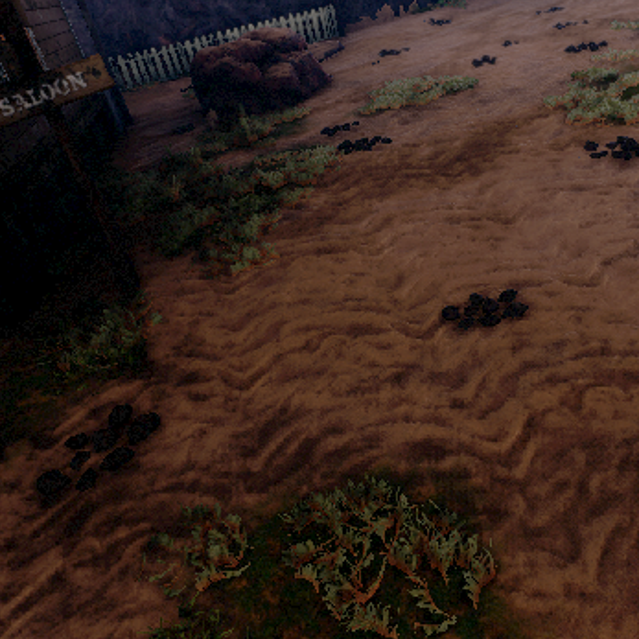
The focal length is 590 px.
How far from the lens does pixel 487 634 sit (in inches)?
99.2

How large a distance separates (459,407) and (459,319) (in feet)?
3.40

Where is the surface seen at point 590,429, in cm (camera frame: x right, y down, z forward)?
(159, 64, 332)

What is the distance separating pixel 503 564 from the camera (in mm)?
2752

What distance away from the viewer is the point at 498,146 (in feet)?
24.6

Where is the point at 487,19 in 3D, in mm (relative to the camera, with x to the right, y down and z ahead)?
(4883, -8643, 16439)

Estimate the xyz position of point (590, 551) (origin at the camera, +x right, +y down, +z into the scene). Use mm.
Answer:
(1276, 1082, 2679)

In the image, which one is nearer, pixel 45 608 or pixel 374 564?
pixel 374 564

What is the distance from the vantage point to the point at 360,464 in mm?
3540

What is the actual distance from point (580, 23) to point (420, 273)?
11415 millimetres

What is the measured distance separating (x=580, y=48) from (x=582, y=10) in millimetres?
4952

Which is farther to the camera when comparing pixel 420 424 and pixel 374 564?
pixel 420 424

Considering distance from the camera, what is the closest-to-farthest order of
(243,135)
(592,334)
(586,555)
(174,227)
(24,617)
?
(586,555) → (24,617) → (592,334) → (174,227) → (243,135)

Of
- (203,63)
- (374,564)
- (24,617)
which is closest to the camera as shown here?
(374,564)

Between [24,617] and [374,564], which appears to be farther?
[24,617]

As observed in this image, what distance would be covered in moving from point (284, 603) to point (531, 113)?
7.71 m

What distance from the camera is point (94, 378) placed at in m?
4.89

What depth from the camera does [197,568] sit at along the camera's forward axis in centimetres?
318

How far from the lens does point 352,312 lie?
192 inches

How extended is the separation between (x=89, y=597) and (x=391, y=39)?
16.4 m

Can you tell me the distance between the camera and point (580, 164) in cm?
652

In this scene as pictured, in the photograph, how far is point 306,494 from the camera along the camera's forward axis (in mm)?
3451

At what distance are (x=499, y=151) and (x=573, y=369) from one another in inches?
173
